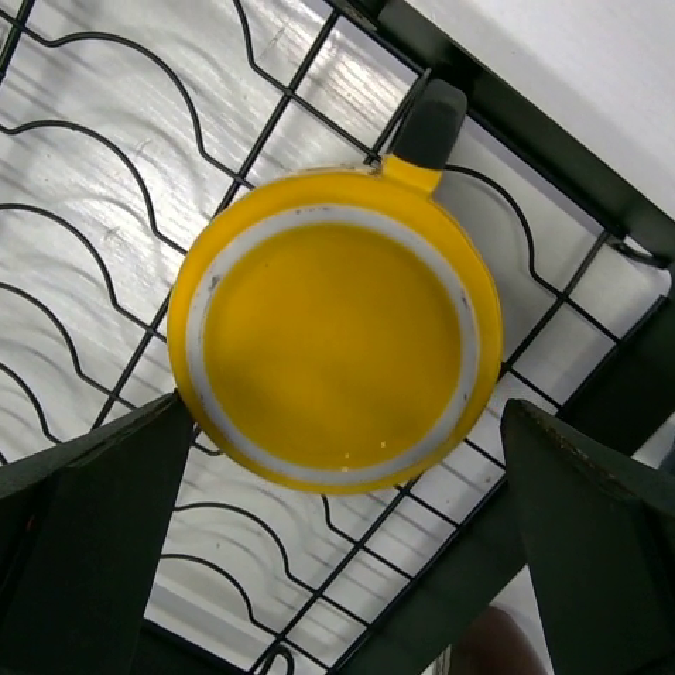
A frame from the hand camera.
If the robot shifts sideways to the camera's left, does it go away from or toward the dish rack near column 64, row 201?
toward
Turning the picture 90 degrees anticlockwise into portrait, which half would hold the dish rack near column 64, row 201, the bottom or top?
bottom
